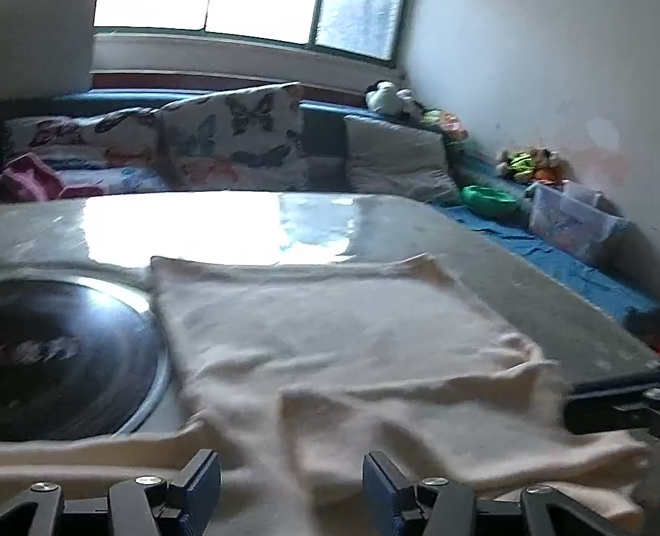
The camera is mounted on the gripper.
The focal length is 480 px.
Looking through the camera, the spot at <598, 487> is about 8.9 inches away.
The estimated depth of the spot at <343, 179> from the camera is 89.8 inches.
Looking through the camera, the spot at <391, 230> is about 24.5 inches away.
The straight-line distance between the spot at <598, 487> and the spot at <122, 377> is 11.6 inches.
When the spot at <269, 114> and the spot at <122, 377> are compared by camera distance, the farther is the spot at <269, 114>.
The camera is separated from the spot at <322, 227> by 22.9 inches.
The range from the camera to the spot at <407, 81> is 124.4 inches.
